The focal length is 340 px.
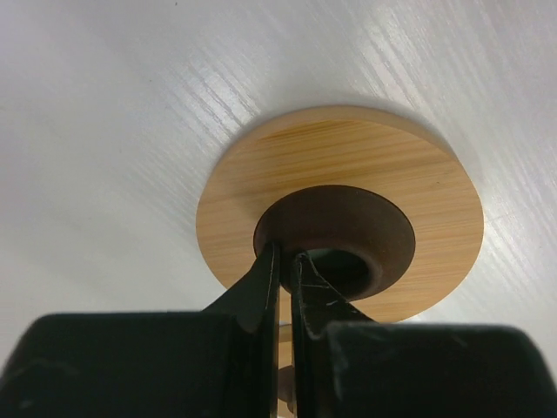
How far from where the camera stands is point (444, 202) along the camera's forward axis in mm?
125

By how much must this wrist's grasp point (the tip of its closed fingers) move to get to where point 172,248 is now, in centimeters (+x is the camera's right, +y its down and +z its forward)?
(-5.6, 0.0, 2.0)

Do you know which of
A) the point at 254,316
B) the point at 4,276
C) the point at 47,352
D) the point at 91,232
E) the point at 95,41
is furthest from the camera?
the point at 4,276

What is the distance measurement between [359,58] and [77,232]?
151 millimetres

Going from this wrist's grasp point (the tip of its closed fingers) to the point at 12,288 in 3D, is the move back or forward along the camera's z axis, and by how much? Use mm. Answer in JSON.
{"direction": "forward", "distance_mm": 53}

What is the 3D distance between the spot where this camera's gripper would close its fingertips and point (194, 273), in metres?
0.058

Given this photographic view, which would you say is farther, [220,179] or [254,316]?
[220,179]

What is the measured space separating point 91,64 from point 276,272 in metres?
0.093

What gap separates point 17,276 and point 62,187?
0.086 metres

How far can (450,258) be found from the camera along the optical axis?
142 mm

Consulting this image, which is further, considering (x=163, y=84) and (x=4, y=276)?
(x=4, y=276)

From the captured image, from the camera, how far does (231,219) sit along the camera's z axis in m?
0.141

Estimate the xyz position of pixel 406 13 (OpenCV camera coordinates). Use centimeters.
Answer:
(3.6, -5.7, 9.8)

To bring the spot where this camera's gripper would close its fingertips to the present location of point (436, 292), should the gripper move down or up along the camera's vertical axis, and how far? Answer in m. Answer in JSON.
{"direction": "down", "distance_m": 0.019}

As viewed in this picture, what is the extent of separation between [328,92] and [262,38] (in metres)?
0.027

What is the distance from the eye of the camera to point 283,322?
4.39 inches

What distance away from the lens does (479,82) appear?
0.355 ft

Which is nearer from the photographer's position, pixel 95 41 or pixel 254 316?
pixel 254 316

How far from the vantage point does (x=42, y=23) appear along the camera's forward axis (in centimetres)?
10.7

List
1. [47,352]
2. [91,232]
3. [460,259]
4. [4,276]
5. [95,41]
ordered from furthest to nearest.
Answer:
[4,276]
[91,232]
[460,259]
[95,41]
[47,352]

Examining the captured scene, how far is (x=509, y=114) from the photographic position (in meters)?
0.114

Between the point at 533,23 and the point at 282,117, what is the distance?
7.9cm

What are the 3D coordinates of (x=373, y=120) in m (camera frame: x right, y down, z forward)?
(0.029, -0.029, 0.110)

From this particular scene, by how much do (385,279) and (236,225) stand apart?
6.5 cm

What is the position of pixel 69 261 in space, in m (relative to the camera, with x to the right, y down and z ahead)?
(-0.115, 0.028, 0.182)

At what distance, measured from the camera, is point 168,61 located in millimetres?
111

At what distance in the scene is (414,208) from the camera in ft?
0.418
